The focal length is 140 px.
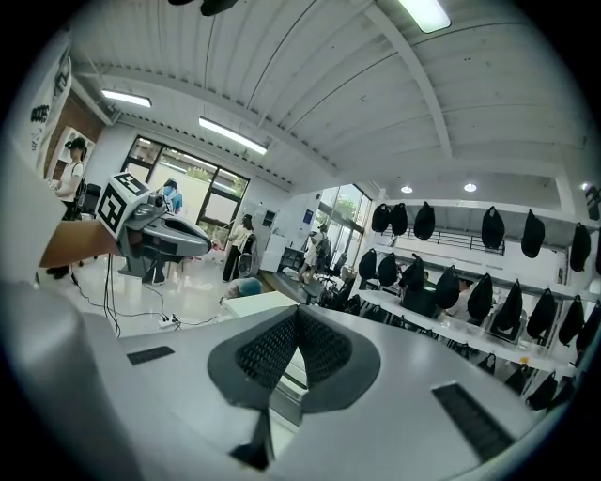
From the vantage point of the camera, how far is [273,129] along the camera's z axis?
1866 mm

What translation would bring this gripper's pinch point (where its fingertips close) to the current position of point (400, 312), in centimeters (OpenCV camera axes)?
(71.6, 47.1, 70.9)

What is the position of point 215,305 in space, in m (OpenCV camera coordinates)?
(-1.259, 1.005, 1.816)

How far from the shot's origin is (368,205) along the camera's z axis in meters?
6.268

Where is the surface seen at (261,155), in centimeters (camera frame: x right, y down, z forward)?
(-89.9, -192.7, 297.6)

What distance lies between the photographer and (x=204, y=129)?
2252 millimetres

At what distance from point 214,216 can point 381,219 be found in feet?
12.958

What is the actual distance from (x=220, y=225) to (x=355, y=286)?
3.771 meters

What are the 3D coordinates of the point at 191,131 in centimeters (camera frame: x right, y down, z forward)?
(-253.7, -249.7, 234.0)

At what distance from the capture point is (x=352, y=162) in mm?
2254

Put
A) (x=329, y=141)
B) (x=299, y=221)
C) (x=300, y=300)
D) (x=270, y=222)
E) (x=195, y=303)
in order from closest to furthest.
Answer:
(x=195, y=303), (x=329, y=141), (x=300, y=300), (x=270, y=222), (x=299, y=221)

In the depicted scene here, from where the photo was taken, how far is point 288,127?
1.875 metres

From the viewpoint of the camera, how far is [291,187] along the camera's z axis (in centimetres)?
415.6

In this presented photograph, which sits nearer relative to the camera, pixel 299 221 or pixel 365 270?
pixel 365 270

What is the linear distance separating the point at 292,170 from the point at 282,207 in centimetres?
118.1

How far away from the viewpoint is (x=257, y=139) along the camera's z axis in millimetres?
2397

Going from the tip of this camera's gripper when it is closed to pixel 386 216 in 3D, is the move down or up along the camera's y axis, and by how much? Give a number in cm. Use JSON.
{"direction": "up", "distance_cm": 23.7}

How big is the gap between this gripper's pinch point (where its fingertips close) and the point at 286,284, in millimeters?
3441

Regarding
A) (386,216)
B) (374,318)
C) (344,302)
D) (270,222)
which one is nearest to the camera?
(374,318)

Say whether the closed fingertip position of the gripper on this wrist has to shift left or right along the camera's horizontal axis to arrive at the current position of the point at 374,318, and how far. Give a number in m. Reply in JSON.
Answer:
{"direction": "right", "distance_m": 0.579}

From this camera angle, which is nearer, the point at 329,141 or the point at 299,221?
the point at 329,141

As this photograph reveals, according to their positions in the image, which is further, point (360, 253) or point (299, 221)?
point (360, 253)

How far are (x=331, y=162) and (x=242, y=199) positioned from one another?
8.406ft

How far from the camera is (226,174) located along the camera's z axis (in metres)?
3.529

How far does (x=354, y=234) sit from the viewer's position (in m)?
6.030

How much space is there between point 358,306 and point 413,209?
0.941 meters

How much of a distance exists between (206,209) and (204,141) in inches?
69.84
